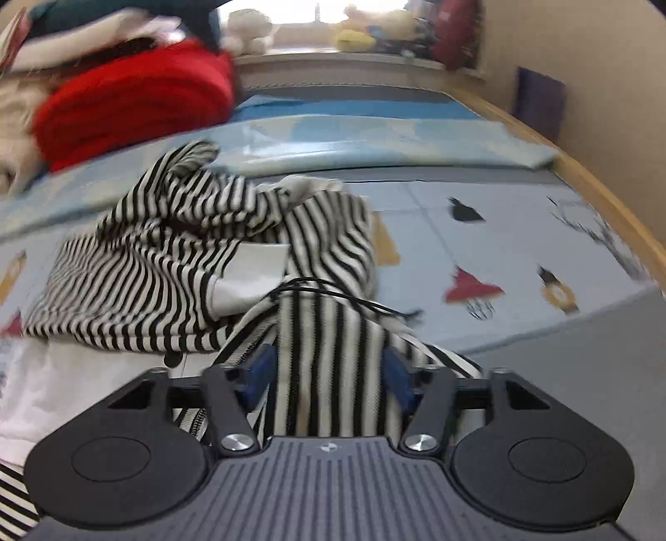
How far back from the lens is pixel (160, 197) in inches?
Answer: roughly 10.8 inches
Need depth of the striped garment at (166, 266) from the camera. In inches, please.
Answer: roughly 9.7 inches
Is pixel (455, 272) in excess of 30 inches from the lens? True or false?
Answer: false
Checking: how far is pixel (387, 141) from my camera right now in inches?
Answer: roughly 20.0 inches
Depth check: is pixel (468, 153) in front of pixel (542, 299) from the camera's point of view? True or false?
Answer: false
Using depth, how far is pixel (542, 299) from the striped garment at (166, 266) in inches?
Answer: roughly 15.0 inches
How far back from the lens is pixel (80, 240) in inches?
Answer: roughly 10.7 inches
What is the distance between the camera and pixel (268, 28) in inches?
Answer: roughly 33.4 inches
